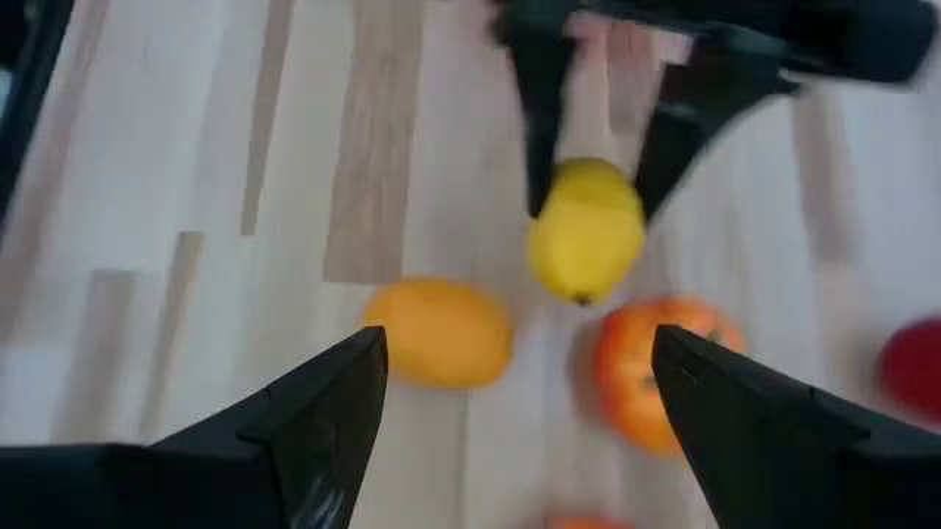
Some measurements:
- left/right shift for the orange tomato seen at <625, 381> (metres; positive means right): +0.06
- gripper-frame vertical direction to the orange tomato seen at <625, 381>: down
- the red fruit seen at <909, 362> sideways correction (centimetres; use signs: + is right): +23
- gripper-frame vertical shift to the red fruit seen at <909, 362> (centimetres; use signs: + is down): +8
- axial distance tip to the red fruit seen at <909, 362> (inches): 5
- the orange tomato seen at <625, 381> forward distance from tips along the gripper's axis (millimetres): 100
